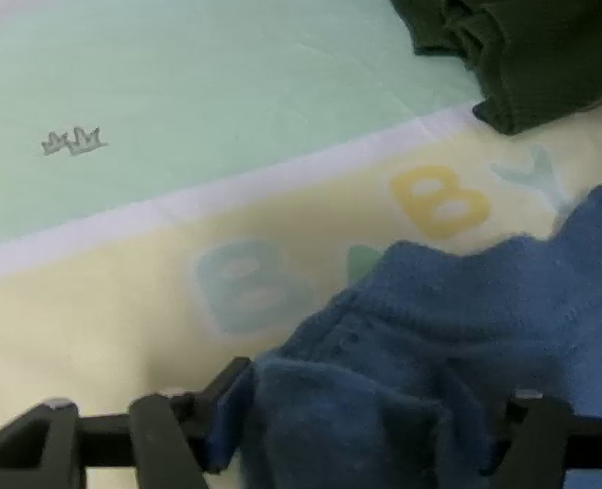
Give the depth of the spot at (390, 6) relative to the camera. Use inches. 12.0
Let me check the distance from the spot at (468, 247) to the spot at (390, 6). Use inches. 7.2
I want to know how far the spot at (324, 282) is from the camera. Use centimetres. 18.9
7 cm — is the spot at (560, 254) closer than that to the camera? Nope.
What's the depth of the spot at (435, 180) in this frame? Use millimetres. 218
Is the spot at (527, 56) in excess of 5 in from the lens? Yep.
